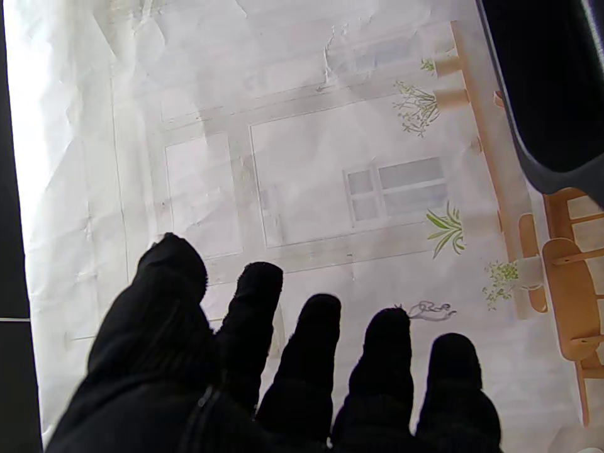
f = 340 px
* **the printed backdrop seen at (292, 157) depth:** 59.3 centimetres
* **Distance (the printed backdrop seen at (292, 157), the spot at pixel (252, 169)):** 7.3 centimetres
* **the spot at pixel (221, 265)–the spot at pixel (190, 124) distance:** 27.0 centimetres
* **est. distance the spot at pixel (416, 114) to the spot at pixel (404, 263):** 24.4 centimetres
* **measured depth of the spot at pixel (221, 265):** 57.9 centimetres
* **distance camera to the spot at pixel (496, 355):** 53.0 centimetres
